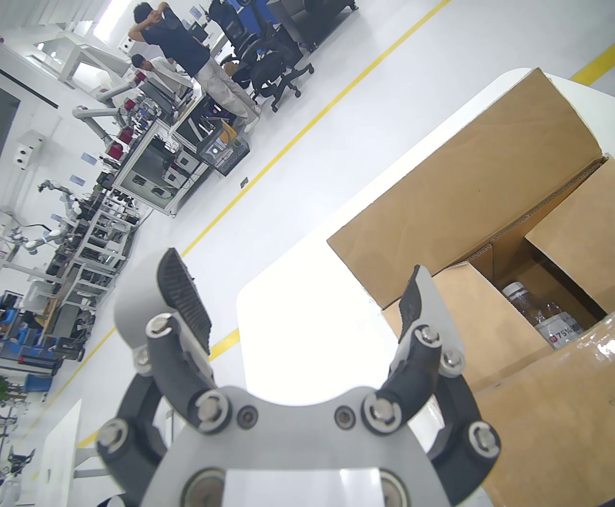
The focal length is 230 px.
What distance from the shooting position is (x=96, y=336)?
11.884 feet

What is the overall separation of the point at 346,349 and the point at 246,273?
1434 millimetres

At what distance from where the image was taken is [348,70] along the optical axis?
80.34 inches

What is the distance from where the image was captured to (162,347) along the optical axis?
72 mm

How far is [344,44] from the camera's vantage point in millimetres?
2274

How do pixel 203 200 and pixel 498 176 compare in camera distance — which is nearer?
pixel 498 176

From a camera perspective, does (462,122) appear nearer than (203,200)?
Yes

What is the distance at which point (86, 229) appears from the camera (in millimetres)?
3919

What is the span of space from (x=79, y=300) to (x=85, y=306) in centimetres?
14.3

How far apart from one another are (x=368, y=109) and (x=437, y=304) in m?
1.97

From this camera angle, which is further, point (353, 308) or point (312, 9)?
point (312, 9)

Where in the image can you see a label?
(559,330)

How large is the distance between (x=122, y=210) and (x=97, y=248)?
99.5 cm

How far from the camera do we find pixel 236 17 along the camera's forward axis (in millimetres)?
2453

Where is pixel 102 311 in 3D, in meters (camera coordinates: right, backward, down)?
(-3.600, -4.009, 1.031)

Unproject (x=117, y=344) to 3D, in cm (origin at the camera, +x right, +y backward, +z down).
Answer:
(-241.4, -291.9, 118.2)

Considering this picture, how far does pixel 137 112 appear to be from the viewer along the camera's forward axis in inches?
108.99

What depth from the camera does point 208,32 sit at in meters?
3.65
